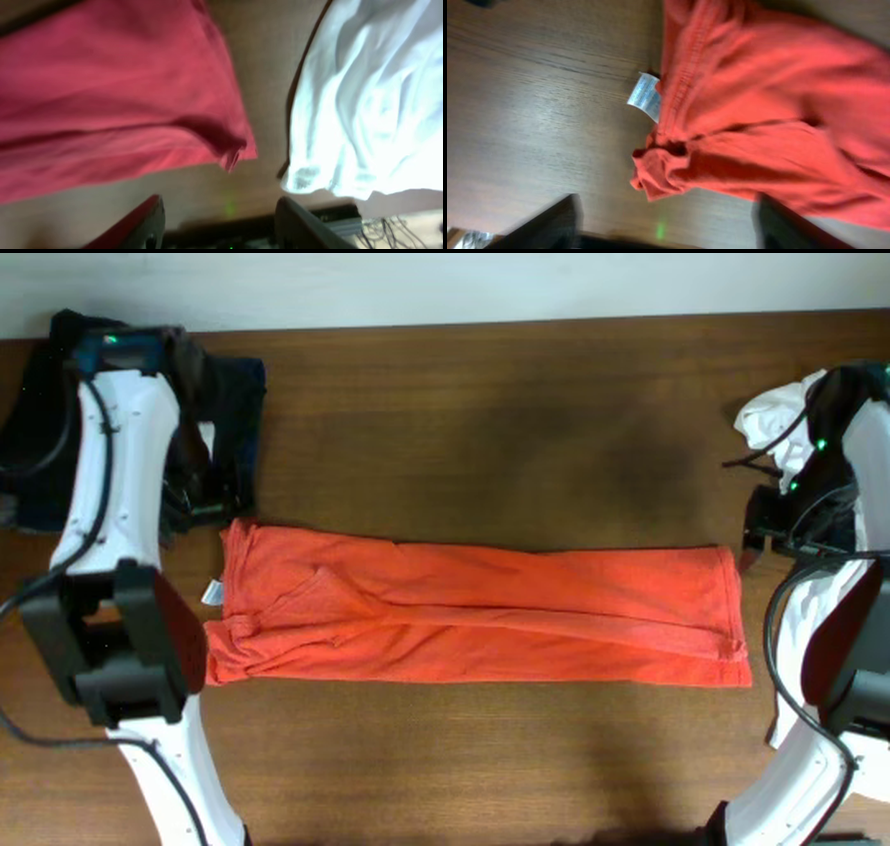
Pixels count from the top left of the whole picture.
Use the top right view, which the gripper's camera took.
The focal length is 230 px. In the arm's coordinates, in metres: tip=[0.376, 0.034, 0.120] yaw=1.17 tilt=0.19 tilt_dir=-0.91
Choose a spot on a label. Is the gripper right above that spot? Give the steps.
Label: at (646, 97)
Where the gripper would land: (681, 85)
Offset right in the picture ≈ -0.033 m
Offset up in the picture ≈ -0.019 m
Picture right, in the arm's axes = (cos(yaw), sin(yaw)) = (cos(1.17), sin(1.17)) = (0.390, 0.921)
Picture up, in the arm's axes = (-sin(yaw), cos(yaw)) = (-0.921, 0.390)
Move = offset right * picture right + offset up * picture up = -0.033 * (0.390, 0.921) + (-0.019) * (-0.921, 0.390) = (0.005, -0.038) m
Target = tip + move = (0.376, 0.034) + (0.005, -0.038) = (0.381, -0.004) m
Distance to move = sqrt(0.005^2 + (-0.038)^2) = 0.038 m
Lined up (within 0.02 m)? 0.038 >= 0.02, so no
